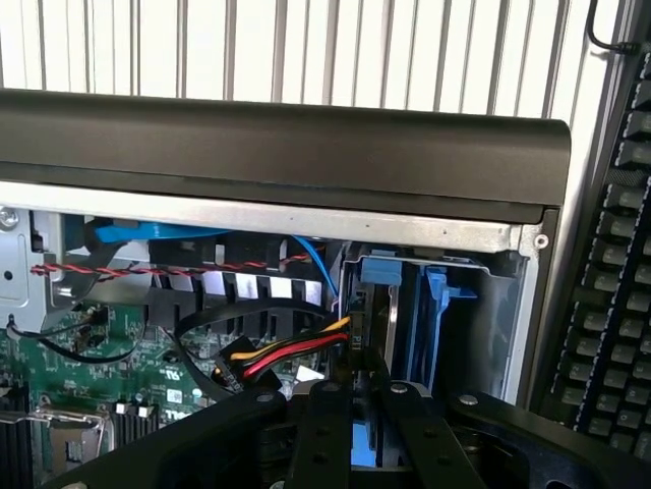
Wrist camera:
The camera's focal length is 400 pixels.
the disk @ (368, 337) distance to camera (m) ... 0.173
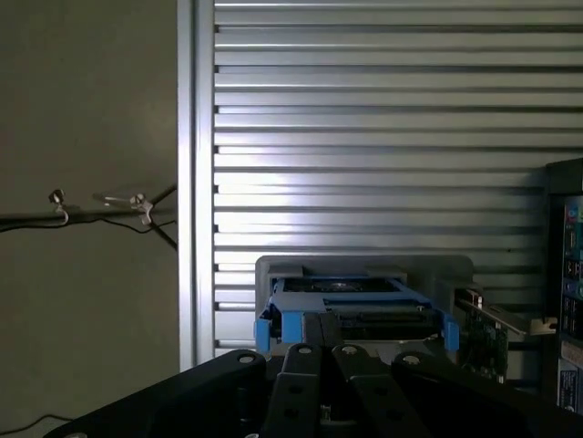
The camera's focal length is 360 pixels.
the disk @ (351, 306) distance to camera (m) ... 0.238
